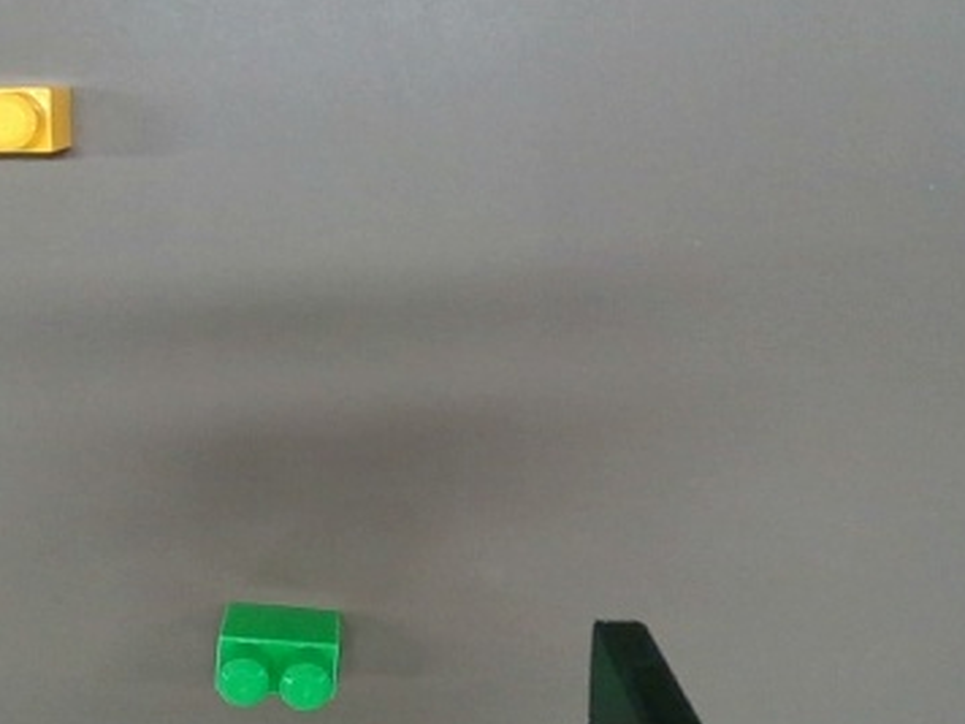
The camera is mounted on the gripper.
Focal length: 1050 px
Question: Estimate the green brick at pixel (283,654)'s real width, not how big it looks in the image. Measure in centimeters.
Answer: 6.5

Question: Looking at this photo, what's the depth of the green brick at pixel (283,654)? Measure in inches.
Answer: 21.4

